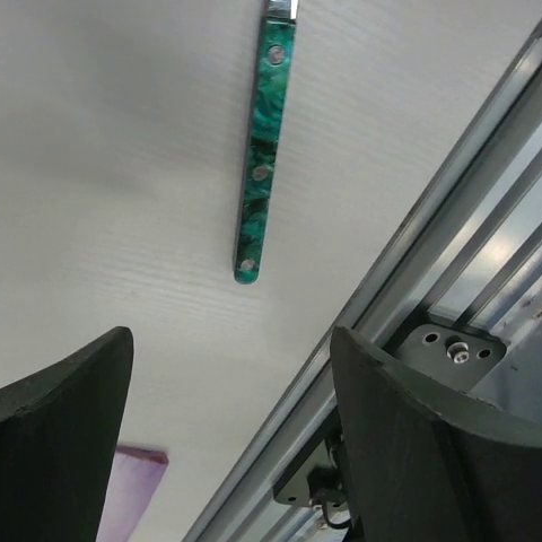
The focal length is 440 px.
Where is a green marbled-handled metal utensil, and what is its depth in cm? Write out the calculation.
Location: (276, 28)
Endpoints: (249, 139), (277, 142)
Span in pixels = √((277 - 249)² + (142 - 139)²) = 28 px
True span ≈ 1.1 cm
Depth = focal length × true span / span in pixels = 440 × 1.1 / 28 = 17.3 cm
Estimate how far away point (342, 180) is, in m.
0.202
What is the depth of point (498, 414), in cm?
8.0
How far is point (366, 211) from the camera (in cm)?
21.2
